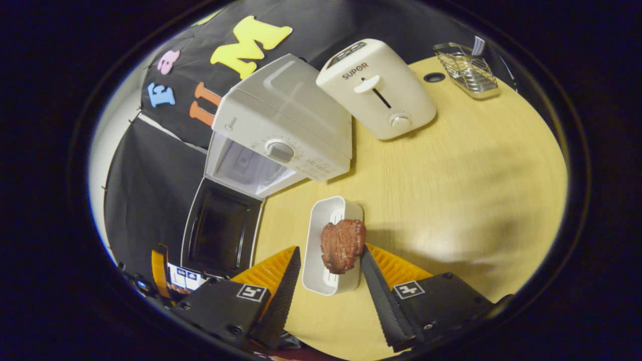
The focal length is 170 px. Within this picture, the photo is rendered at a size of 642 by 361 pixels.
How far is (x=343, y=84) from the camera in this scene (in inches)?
6.39

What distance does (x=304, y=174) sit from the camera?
0.929 feet

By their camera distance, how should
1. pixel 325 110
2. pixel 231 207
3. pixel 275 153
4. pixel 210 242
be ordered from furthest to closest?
pixel 231 207 > pixel 210 242 > pixel 325 110 > pixel 275 153

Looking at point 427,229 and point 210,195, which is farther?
point 210,195

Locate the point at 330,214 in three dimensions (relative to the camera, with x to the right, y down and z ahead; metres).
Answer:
(0.014, 0.057, 0.258)

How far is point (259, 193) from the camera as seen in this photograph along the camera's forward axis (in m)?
0.498

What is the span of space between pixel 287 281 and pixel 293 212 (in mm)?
287

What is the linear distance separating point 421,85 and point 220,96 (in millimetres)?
854

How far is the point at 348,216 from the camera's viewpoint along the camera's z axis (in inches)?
7.85

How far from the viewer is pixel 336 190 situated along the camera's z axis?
0.986 ft

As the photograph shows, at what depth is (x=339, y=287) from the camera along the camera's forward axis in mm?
143

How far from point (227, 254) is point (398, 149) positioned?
0.544m

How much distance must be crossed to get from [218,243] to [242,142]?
1.269 feet

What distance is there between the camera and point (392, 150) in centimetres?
24.5

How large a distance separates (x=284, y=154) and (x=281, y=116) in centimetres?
6.2

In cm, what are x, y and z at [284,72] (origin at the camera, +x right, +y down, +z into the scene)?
(-7.1, -23.8, 22.7)

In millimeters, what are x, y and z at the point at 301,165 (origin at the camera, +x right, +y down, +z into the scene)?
(-34, -34, 261)

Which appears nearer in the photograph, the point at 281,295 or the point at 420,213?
the point at 281,295

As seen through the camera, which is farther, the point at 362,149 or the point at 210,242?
the point at 210,242

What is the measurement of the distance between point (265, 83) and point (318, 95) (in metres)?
0.123

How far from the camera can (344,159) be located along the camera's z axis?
26.5 centimetres

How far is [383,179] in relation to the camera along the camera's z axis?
0.234 m

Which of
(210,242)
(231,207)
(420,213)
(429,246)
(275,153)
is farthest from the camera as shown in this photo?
(231,207)
